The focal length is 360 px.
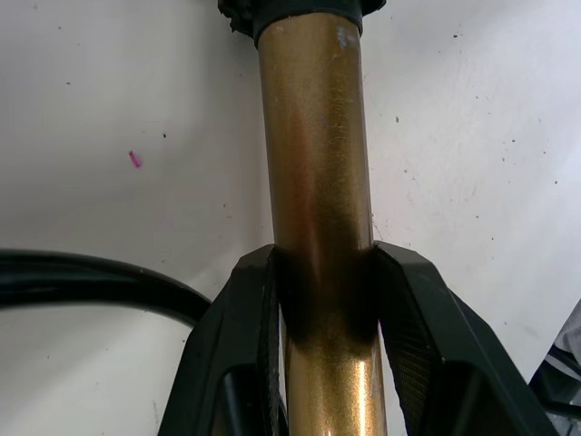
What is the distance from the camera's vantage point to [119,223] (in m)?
0.096

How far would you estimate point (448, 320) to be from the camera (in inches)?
2.50

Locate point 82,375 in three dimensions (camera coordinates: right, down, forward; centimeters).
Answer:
(-5.6, 4.3, 9.4)

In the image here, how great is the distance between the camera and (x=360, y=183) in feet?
0.293

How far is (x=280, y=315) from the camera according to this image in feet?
0.308

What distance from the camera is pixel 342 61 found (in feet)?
0.284

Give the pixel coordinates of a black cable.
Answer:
(91, 281)

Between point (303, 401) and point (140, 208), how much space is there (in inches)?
2.66

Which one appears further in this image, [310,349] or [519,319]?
[519,319]

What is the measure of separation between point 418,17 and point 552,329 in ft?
0.674

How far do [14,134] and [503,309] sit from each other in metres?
0.226

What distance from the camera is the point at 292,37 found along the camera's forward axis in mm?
85

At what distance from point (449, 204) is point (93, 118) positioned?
0.150 metres

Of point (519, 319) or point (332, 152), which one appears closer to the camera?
point (332, 152)

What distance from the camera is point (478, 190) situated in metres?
0.181

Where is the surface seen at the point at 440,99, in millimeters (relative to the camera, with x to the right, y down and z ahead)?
(70, -54, 164)

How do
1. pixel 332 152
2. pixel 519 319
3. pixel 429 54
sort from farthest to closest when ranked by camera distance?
pixel 519 319 → pixel 429 54 → pixel 332 152

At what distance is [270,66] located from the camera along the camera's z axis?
8.9 centimetres
